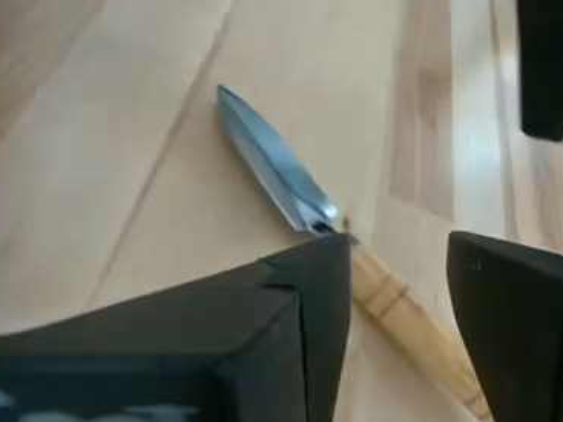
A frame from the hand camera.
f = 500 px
1. In terms of the image's left and right, which way does the silver blade go to reach the wooden handle?
A. right
B. left
A
2. For the wooden handle to reach the silver blade, which vertical direction in the image does it need to move?
A. up
B. down
A
